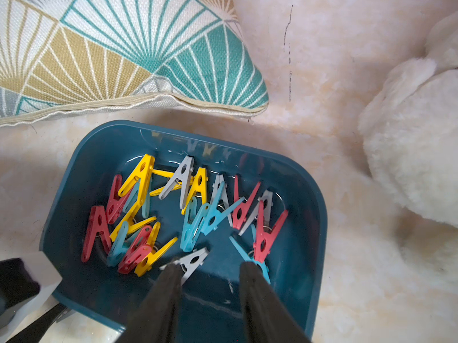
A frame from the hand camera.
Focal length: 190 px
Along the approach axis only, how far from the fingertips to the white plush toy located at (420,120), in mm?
76 millimeters in the pointing direction.
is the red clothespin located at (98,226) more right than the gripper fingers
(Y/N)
N.
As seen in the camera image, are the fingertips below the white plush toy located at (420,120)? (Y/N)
Y.
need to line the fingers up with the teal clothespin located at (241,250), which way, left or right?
Right, as far as I can tell.
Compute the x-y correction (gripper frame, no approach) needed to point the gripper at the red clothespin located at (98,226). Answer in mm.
The sideways and vertical offset from the gripper's axis to the red clothespin located at (98,226) is 129 millimeters to the left and 68 millimeters down.
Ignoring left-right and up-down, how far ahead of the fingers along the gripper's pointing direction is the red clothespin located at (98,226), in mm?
It's 108 millimeters.
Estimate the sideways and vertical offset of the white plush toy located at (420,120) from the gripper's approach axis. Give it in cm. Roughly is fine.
Shift 15 centimeters to the right and 6 centimeters up.
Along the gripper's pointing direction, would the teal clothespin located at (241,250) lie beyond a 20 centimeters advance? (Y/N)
N.
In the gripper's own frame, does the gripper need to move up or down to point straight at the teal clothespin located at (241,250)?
In the end effector's frame, pointing straight at the teal clothespin located at (241,250) requires the gripper to move down.
